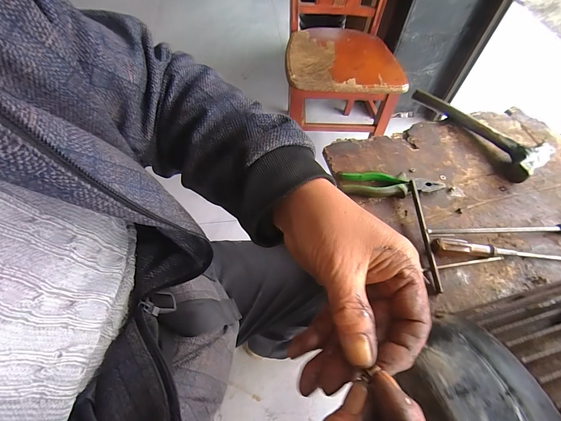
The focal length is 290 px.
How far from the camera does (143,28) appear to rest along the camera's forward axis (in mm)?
298

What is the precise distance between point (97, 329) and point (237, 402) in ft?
2.70

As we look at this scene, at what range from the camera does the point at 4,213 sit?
173 mm

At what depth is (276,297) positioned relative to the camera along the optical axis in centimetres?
51.5

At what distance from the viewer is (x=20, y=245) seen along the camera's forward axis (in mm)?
180

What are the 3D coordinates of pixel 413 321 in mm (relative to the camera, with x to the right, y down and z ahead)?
(87, 72, 182)

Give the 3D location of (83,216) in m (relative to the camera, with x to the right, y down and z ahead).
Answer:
(-0.144, 0.004, 0.222)

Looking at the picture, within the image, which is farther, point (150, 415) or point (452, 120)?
point (452, 120)

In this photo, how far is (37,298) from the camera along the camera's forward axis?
186mm

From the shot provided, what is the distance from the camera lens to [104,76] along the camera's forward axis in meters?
0.24

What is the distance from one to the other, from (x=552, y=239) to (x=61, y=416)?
68.3 cm

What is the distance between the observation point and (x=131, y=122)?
0.27 meters

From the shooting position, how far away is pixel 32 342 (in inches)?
7.14

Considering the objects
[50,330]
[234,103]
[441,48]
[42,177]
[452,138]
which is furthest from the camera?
[441,48]

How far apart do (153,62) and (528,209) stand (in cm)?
63.2

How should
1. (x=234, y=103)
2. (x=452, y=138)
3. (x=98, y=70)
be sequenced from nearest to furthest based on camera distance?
(x=98, y=70) < (x=234, y=103) < (x=452, y=138)

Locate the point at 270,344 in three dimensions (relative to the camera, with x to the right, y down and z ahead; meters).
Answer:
(-0.026, 0.375, 0.810)

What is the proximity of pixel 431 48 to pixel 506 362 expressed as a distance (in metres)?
1.41

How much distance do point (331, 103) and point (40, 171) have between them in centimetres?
155.7

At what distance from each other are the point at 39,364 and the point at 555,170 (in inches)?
32.11

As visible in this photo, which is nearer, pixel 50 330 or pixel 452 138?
pixel 50 330

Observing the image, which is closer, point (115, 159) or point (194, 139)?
point (115, 159)

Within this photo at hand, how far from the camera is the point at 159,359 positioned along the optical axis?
0.759 feet
